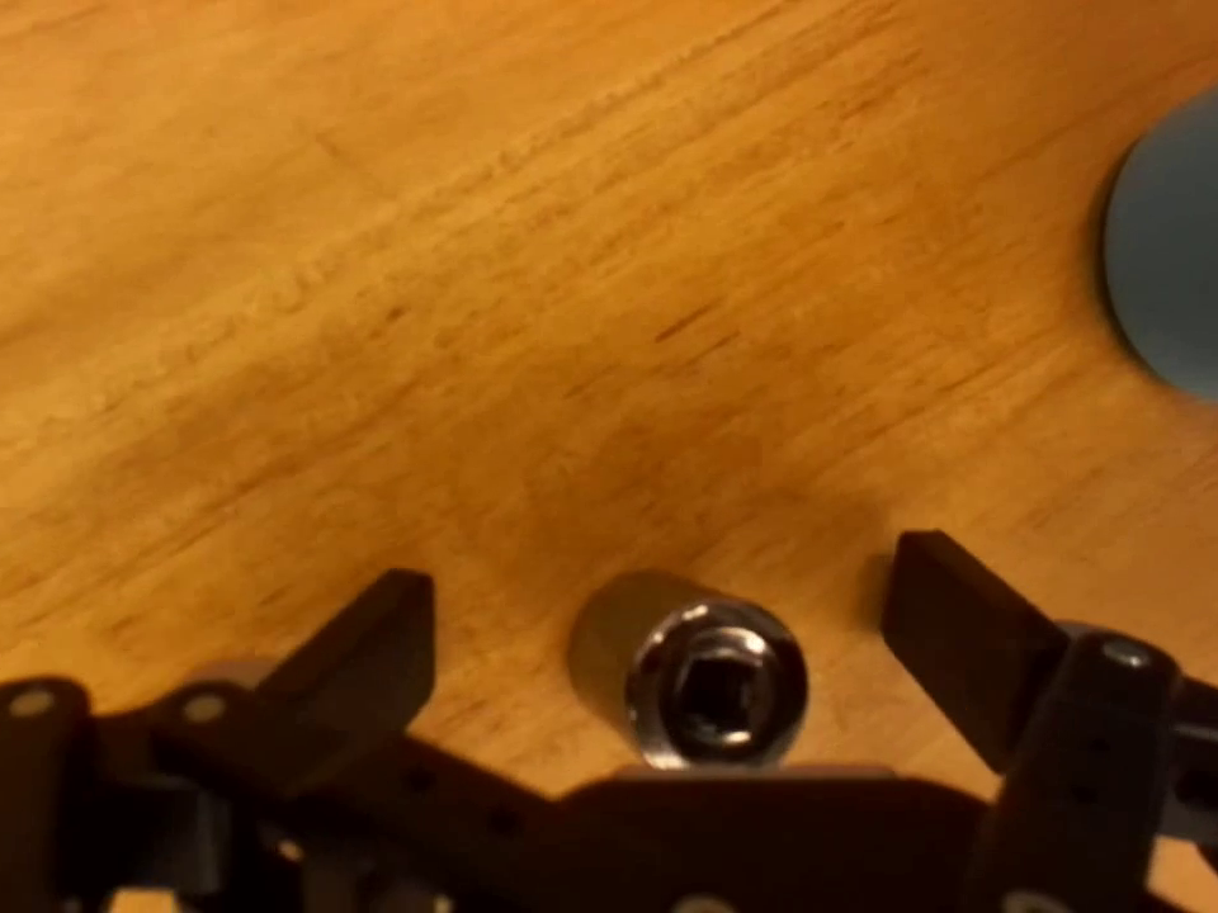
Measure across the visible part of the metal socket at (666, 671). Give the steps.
True size ≈ 3.4 cm
Opposite edges: (570, 637), (802, 720)
Apparent size = √((802 − 570)² + (720 − 637)²) = 246 px
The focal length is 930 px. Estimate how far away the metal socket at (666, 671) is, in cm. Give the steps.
Distance from the camera = focal length × true size / apparent size = 930 × 3.4 / 246 = 12.9 cm
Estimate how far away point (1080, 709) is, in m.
0.097
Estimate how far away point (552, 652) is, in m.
0.144
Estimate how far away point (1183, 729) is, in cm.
10.9
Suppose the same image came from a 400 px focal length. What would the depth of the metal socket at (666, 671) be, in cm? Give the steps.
Distance from the camera = focal length × true size / apparent size = 400 × 3.4 / 246 = 5.5 cm
